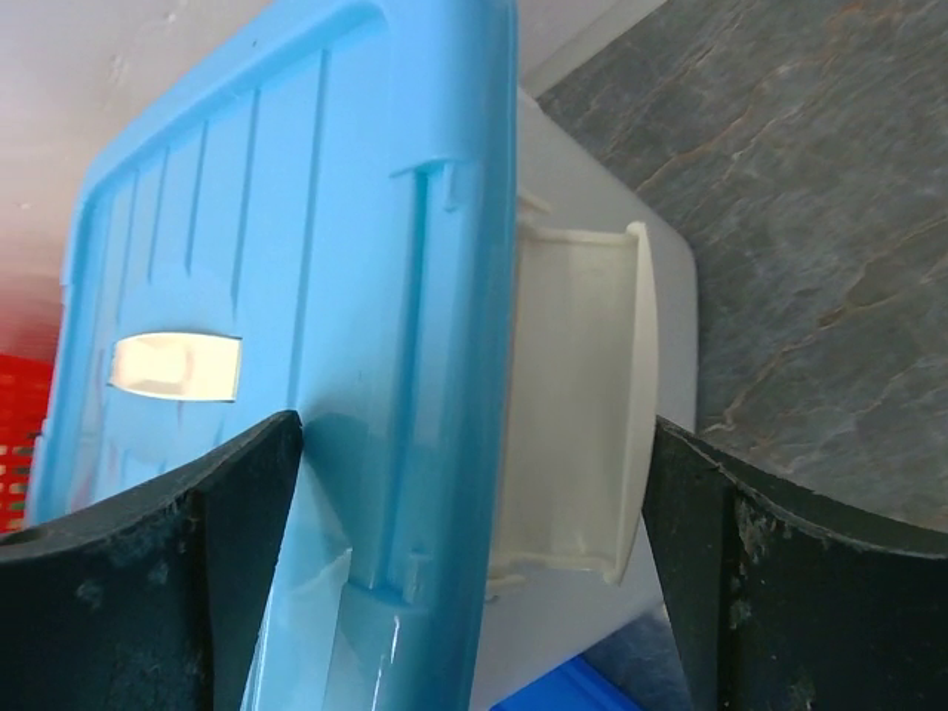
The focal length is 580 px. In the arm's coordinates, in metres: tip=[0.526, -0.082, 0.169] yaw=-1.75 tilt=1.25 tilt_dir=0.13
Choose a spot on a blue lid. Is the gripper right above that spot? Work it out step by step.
Blue lid: at (307, 203)
Where the gripper would land: (463, 426)
Error right in the picture ≈ -0.029 m
Error up in the picture ≈ 0.062 m
Picture right, in the arm's axes = (cos(yaw), sin(yaw)) = (cos(-1.75), sin(-1.75)) = (-0.178, -0.984)
Picture up, in the arm's axes = (-sin(yaw), cos(yaw)) = (0.984, -0.178)
Move = error right × picture right + error up × picture up = -0.029 × (-0.178, -0.984) + 0.062 × (0.984, -0.178) = (0.066, 0.018) m
Goal = tip + move = (0.526, -0.082) + (0.066, 0.018) = (0.592, -0.064) m
Distance to move = √(0.066² + 0.018²) = 0.068 m
Lined up (within 0.02 m)? 0.068 ≥ 0.02, so no
